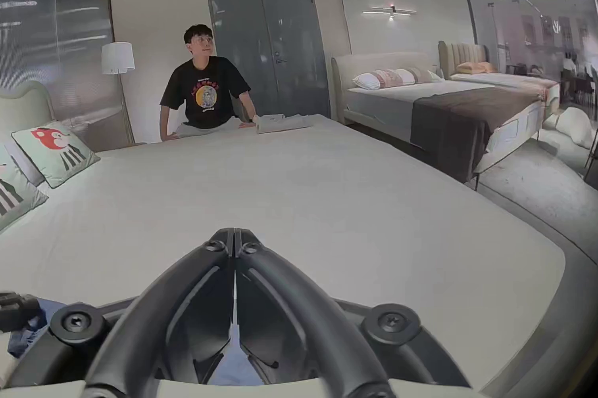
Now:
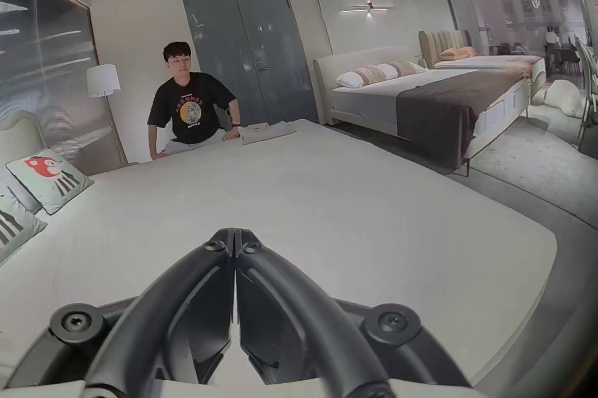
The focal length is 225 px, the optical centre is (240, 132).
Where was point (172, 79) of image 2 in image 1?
[190, 62]
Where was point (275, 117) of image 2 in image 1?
[289, 110]
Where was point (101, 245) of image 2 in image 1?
[103, 224]
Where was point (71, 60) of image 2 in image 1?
[87, 36]
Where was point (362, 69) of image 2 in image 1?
[380, 72]
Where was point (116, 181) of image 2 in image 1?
[123, 159]
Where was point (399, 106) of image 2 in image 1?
[415, 112]
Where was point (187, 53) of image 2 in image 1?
[210, 35]
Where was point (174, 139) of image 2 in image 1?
[185, 122]
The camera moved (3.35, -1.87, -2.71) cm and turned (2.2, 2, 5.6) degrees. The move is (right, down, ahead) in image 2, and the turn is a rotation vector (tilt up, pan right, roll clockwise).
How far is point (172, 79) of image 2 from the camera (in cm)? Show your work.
In image 1: (190, 62)
Lens distortion: small
Corrected for the turn = (190, 62) rotated by (-2.2, -2, -5.6) degrees = (176, 76)
Disparity in x = 176 - 172 = 4 px, too small to triangulate
Depth by eye: about 161.5 cm
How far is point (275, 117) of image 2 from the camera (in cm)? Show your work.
In image 1: (289, 110)
Lens distortion: small
Corrected for the turn = (289, 110) rotated by (-2.2, -2, -5.6) degrees = (279, 115)
Disparity in x = 279 - 275 = 4 px, too small to triangulate
Depth by eye: about 309.4 cm
